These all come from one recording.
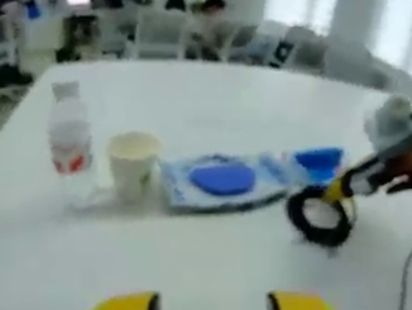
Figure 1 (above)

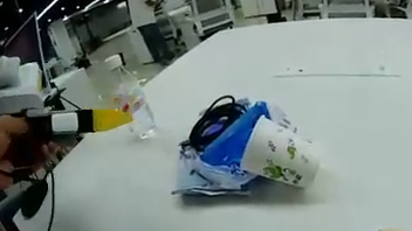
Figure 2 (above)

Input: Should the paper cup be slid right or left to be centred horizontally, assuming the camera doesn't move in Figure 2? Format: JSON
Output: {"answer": "left"}
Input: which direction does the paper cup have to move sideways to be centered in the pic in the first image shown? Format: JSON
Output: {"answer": "right"}
